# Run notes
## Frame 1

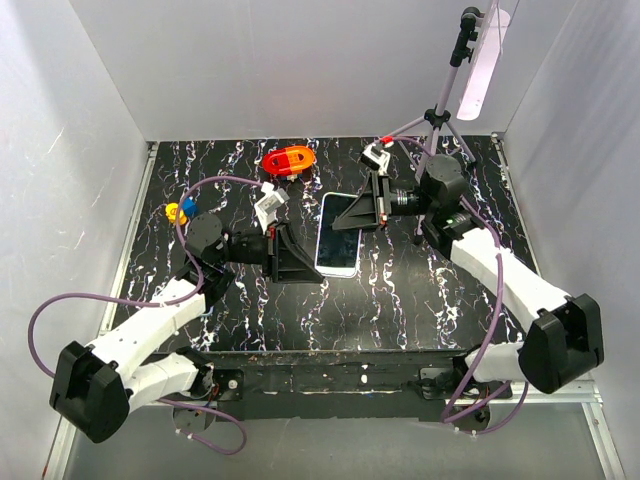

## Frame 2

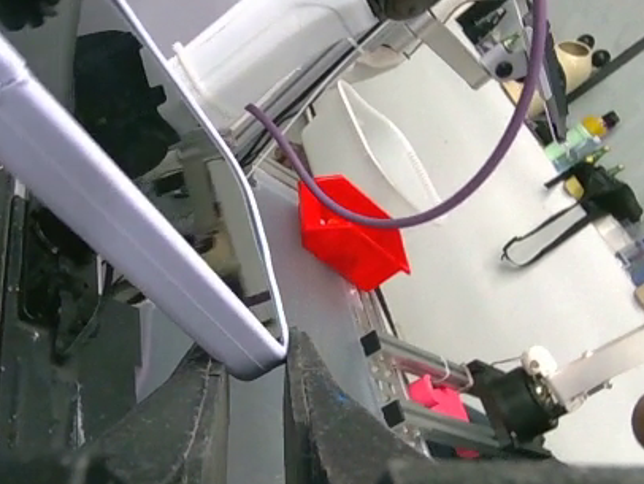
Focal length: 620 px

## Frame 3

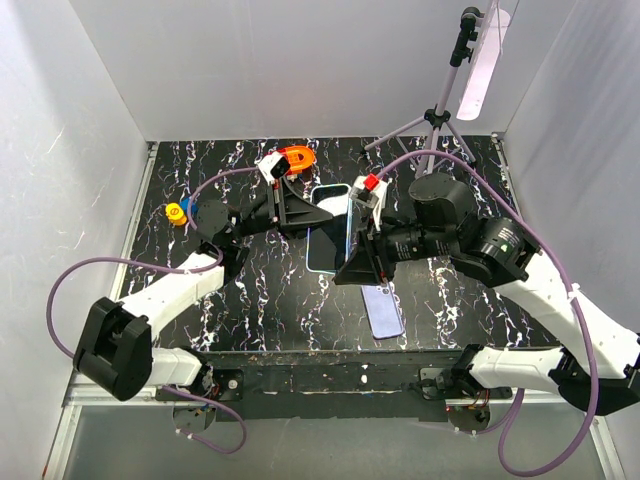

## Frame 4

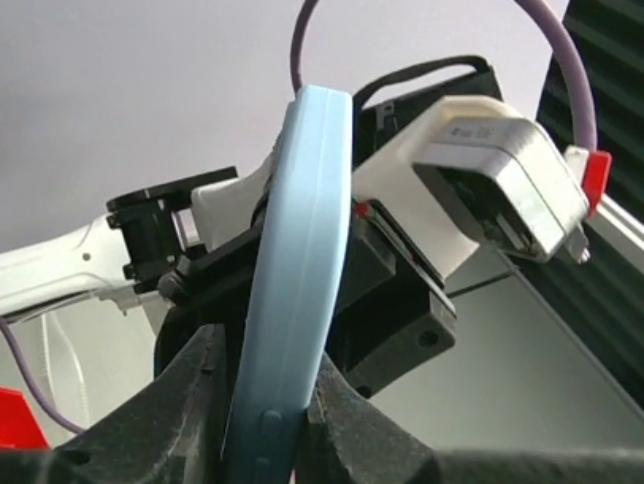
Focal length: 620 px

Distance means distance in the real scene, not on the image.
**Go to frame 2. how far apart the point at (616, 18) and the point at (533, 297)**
1.39 m

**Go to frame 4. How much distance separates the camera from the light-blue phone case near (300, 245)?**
0.10 m

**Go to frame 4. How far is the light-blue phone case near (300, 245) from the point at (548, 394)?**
3.16 m

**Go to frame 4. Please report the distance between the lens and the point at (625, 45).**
2.34 m

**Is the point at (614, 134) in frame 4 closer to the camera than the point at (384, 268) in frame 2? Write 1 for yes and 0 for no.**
0

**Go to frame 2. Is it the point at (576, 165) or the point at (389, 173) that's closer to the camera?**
The point at (389, 173)

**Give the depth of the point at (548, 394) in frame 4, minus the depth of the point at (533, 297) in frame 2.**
0.64 m

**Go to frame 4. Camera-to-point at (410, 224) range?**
0.23 m

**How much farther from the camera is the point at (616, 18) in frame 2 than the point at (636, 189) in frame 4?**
0.40 m

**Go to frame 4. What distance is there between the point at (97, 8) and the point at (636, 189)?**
2.32 m

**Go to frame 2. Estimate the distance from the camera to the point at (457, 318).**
2.46 m

